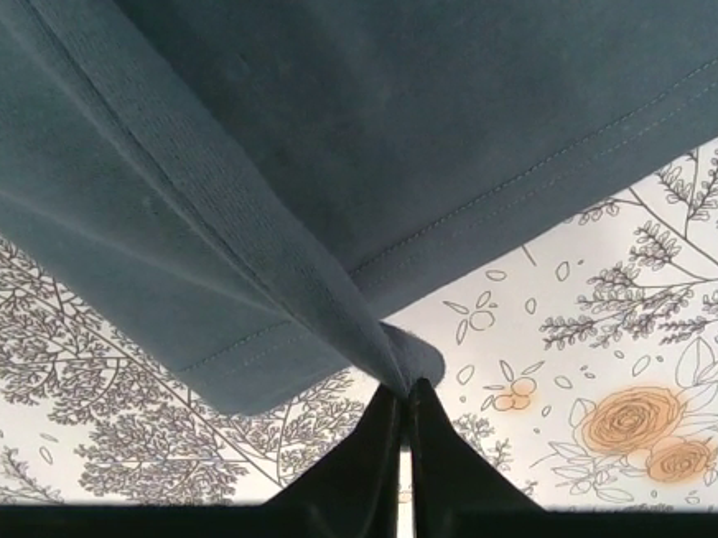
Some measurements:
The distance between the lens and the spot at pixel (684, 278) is 19.6 cm.
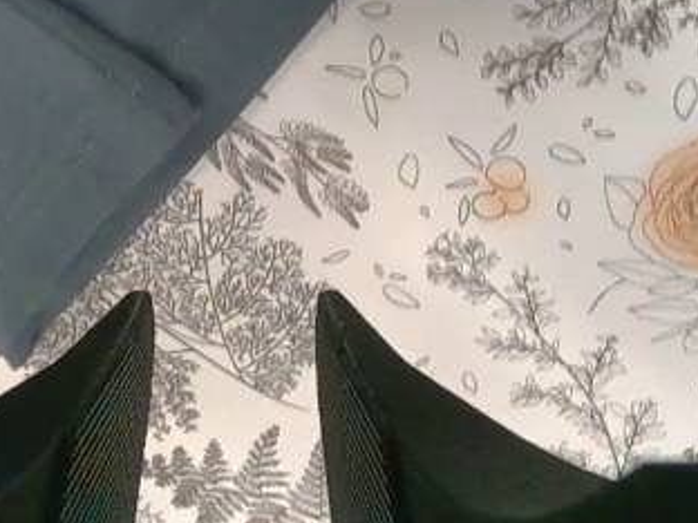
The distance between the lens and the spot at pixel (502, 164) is 21.4 cm.
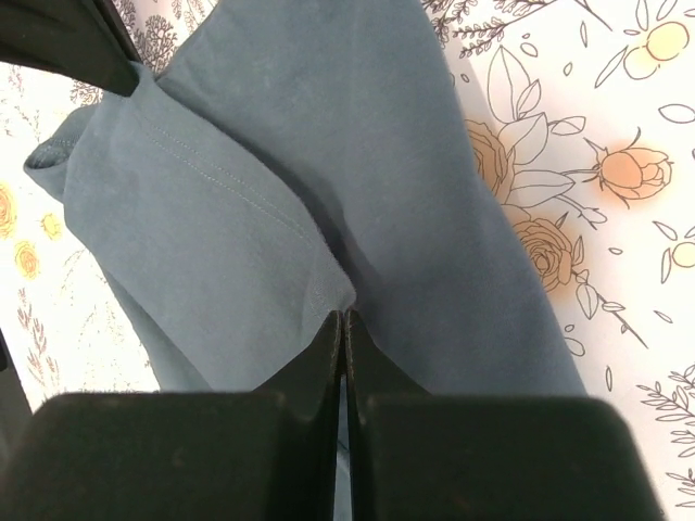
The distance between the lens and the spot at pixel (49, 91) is 24.9 cm.
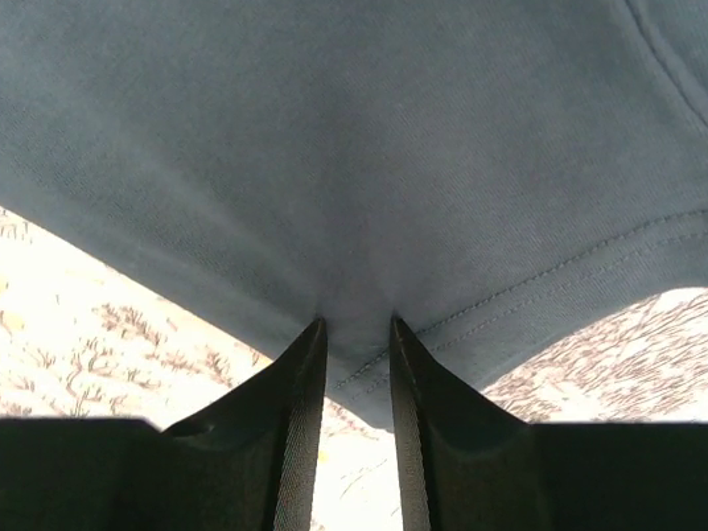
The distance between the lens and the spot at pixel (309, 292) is 14.2 cm.
